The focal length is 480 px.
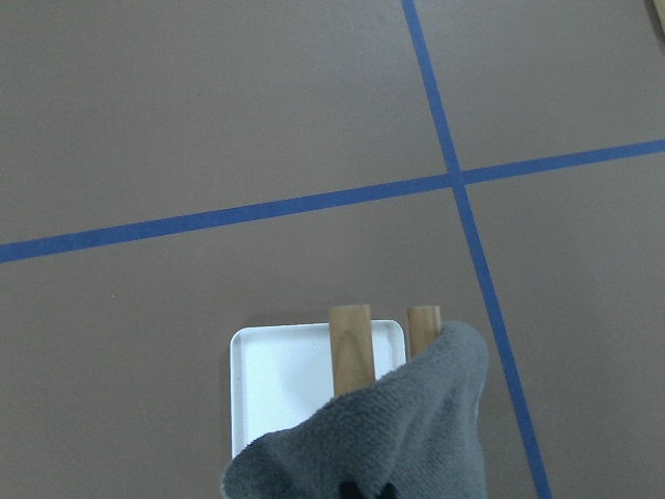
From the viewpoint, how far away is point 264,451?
0.585 ft

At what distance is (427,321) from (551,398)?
17.5 centimetres

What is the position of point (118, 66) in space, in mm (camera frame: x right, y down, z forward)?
(-131, -114, 296)

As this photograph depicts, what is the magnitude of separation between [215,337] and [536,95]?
296mm

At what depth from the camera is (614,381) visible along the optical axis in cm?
33.9

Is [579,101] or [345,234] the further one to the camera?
[579,101]

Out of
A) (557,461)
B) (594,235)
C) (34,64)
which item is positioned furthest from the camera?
(594,235)

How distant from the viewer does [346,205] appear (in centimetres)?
31.5

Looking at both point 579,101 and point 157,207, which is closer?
point 157,207

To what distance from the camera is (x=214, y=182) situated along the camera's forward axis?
29.7 cm

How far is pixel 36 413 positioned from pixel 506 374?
0.28 m

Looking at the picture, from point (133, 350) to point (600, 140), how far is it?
36.7 cm

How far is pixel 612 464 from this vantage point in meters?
0.33

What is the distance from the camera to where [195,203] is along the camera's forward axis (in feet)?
0.96

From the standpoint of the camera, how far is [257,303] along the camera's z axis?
0.29 metres

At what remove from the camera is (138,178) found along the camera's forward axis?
0.938 feet

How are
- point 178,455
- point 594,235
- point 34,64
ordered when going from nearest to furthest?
point 178,455, point 34,64, point 594,235

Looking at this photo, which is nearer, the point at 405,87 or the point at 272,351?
the point at 272,351

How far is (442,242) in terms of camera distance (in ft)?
1.07

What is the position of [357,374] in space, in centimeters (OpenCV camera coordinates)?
(0.9, 4.7, 18.4)

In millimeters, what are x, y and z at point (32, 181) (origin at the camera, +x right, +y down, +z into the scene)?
(-169, -40, 271)

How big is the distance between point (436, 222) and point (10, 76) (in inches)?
10.83

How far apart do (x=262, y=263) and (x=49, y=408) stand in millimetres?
136
